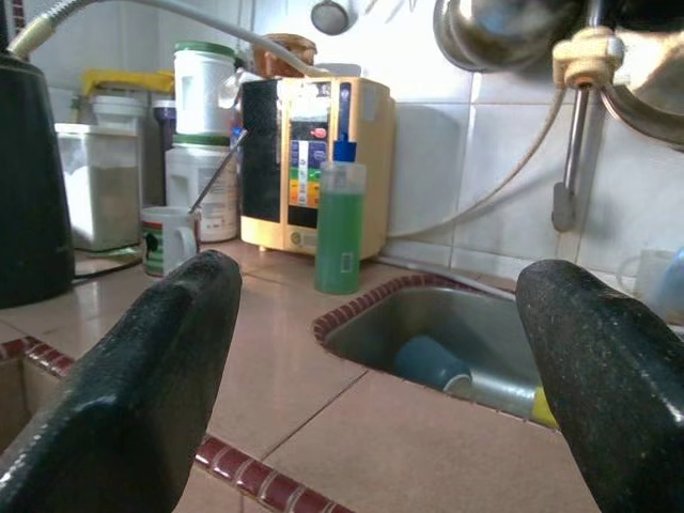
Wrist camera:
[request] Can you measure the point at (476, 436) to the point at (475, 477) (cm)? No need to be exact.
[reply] 4 cm
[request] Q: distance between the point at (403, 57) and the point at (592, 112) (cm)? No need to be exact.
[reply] 32 cm
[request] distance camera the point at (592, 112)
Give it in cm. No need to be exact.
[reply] 62 cm
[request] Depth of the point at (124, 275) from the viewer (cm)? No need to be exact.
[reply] 60 cm
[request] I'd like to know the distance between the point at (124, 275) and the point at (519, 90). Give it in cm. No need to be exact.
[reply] 65 cm
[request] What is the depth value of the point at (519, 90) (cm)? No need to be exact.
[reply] 67 cm
